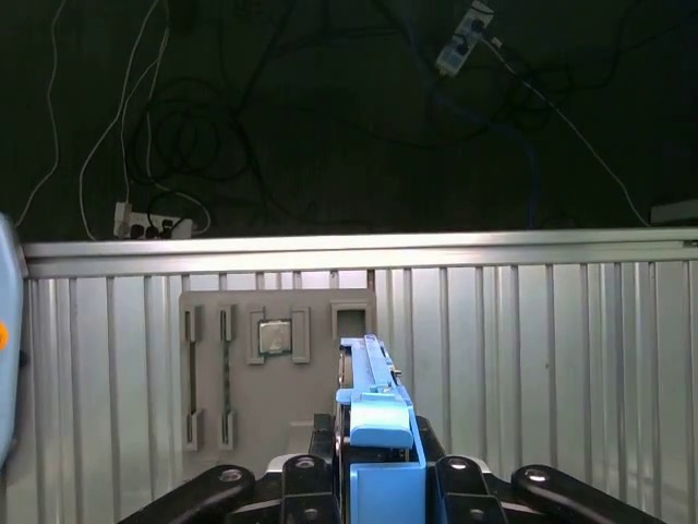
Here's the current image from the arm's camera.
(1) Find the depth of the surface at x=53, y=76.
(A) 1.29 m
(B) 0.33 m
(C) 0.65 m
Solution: (A) 1.29 m
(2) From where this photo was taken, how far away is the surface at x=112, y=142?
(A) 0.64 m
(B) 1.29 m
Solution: (B) 1.29 m
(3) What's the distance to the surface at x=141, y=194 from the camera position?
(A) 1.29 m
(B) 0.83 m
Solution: (A) 1.29 m
